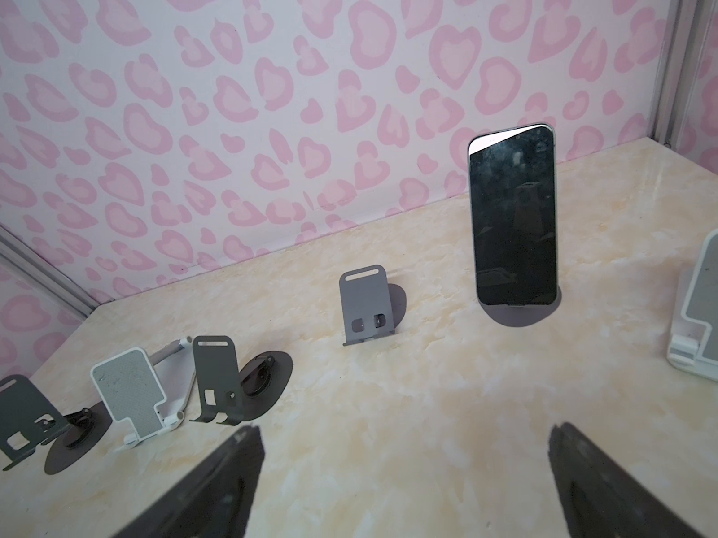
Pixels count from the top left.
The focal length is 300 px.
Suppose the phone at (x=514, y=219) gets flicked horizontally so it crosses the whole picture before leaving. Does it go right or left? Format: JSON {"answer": "left"}
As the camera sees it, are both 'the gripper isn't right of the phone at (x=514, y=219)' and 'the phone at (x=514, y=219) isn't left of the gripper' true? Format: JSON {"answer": "yes"}
